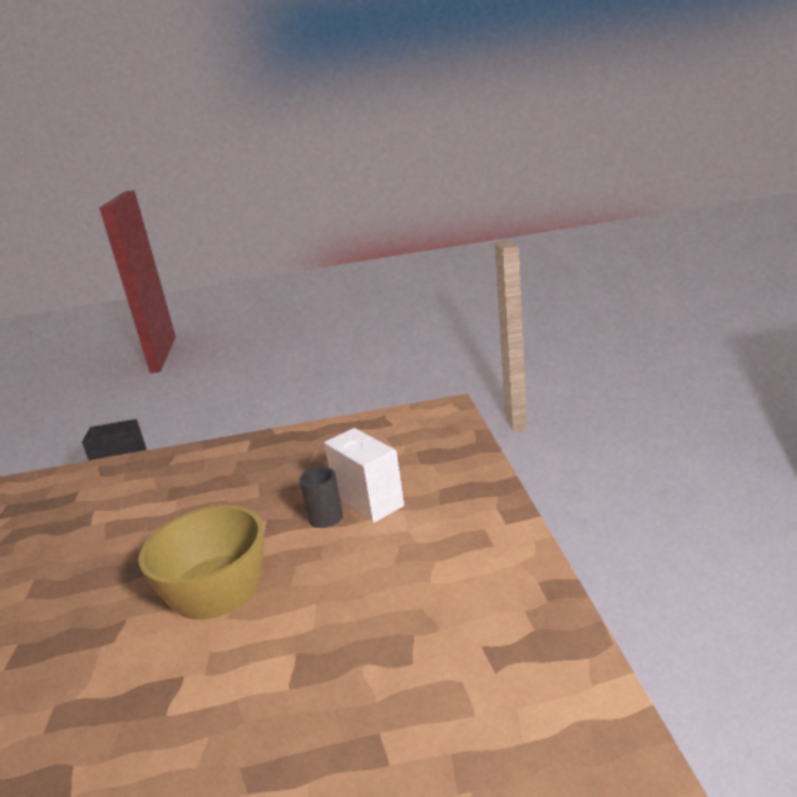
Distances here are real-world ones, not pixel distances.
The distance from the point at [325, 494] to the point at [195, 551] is 14.2 centimeters.
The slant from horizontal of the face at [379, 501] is 90 degrees.
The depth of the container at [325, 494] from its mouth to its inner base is 5.1 centimeters.
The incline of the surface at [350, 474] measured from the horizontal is 90 degrees.
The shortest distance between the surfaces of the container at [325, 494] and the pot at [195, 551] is 6.2 centimeters.
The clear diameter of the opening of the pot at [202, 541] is 10.6 centimeters.
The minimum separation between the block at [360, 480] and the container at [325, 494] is 1.1 centimeters.
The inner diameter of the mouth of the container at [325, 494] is 3.2 centimeters.
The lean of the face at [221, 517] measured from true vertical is 9 degrees.
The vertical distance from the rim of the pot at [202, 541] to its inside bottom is 5.0 centimeters.
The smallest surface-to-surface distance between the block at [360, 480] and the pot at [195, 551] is 11.2 centimeters.
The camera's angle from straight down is 64 degrees.
